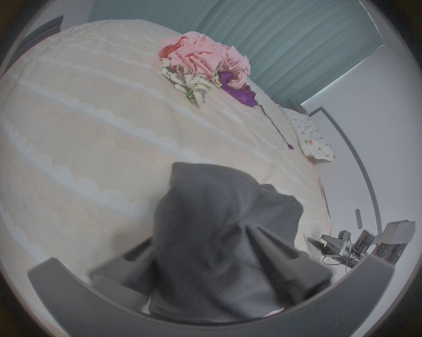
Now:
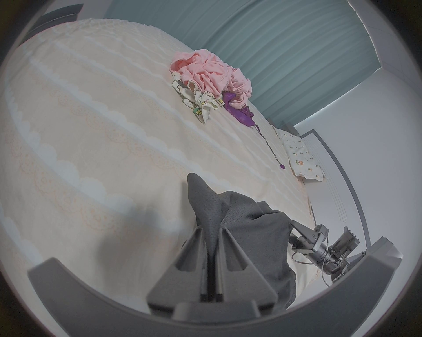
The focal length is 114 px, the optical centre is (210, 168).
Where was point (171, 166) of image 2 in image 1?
[163, 155]
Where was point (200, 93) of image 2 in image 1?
[191, 75]
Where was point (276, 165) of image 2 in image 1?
[284, 145]
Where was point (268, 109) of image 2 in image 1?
[272, 87]
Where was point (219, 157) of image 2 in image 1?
[217, 141]
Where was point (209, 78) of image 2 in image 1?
[200, 59]
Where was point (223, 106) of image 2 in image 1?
[221, 87]
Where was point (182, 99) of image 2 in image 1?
[174, 85]
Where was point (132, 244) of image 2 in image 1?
[126, 237]
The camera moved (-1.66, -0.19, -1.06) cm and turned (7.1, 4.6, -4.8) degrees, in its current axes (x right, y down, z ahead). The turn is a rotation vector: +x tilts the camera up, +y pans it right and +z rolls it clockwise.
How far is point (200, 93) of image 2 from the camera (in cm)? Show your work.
Same point in image 1: (191, 75)
Lens distortion: too large to triangulate
Depth ≈ 20.4 cm
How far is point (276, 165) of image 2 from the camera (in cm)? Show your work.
Same point in image 1: (284, 145)
Lens distortion: too large to triangulate
Depth ≈ 48.2 cm
